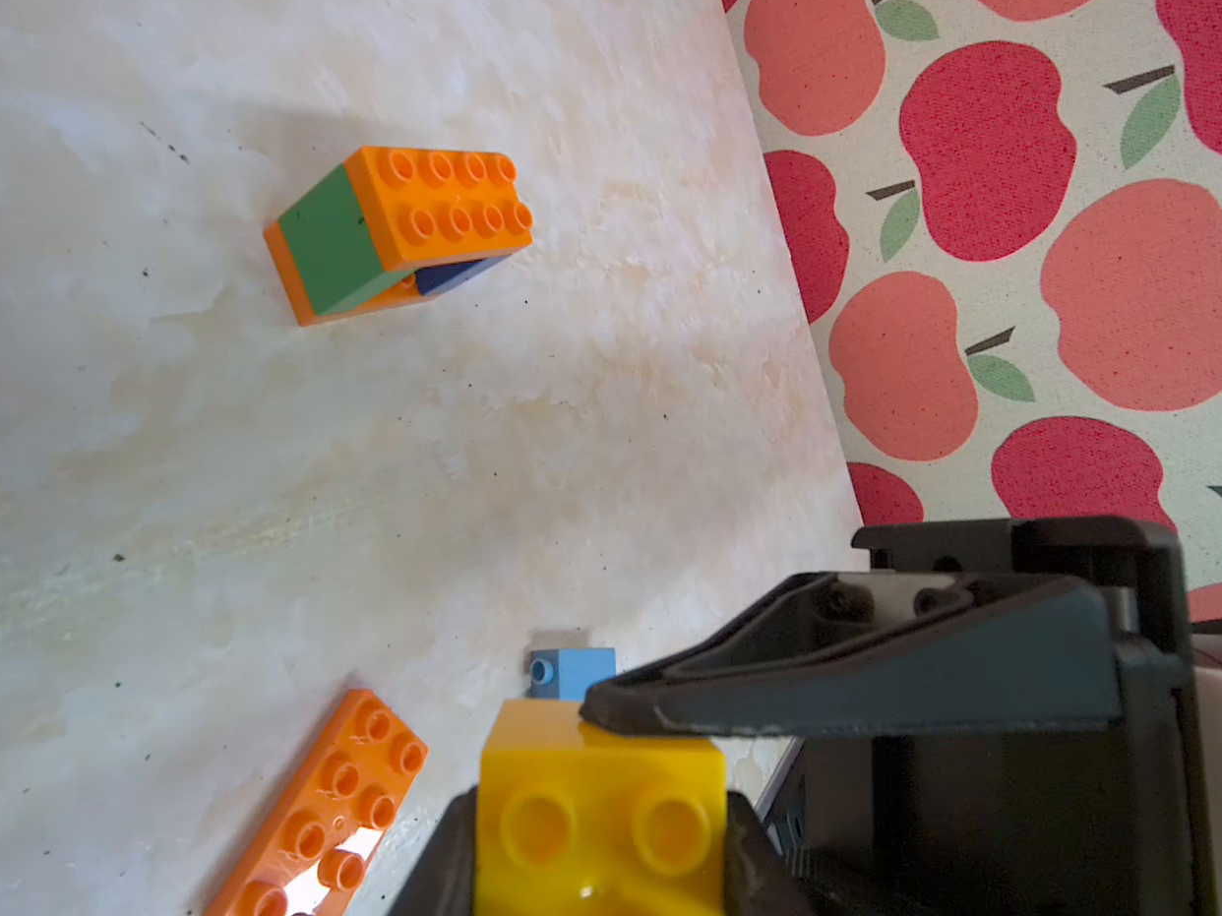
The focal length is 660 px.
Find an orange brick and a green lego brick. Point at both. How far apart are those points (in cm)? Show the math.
Orange brick: pixel (276, 908), depth ≈ 17.1 cm
Green lego brick: pixel (329, 240), depth ≈ 20.4 cm
Offset across the image ≈ 17.1 cm
Depth offset = 20.4 - 17.1 = 3.3 cm
Total distance = √(offset across the image² + depth offset²) = √(17.1² + 3.3²) = 17.4 cm
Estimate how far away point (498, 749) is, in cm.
8.2
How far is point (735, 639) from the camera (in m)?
0.134
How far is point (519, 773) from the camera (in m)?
0.081
